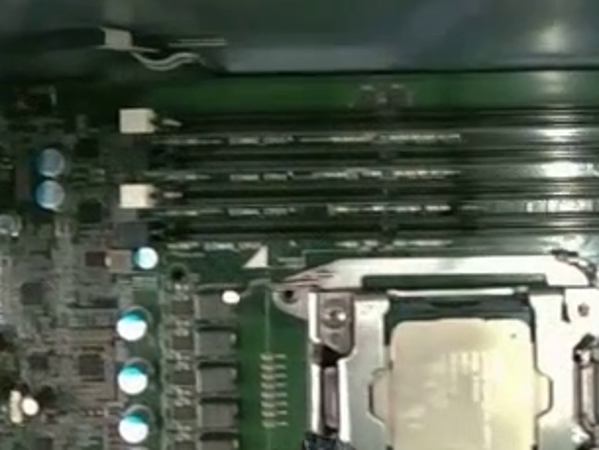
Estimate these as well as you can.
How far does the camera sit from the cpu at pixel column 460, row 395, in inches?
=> Approx. 8.8 in.
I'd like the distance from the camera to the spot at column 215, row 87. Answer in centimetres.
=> Approx. 22.3 cm.
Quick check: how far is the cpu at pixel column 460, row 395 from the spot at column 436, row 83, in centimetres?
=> Approx. 8.8 cm.
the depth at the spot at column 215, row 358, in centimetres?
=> Approx. 22.6 cm.
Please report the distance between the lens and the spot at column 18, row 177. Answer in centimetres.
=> Approx. 22.3 cm.
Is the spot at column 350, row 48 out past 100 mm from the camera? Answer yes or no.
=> Yes.
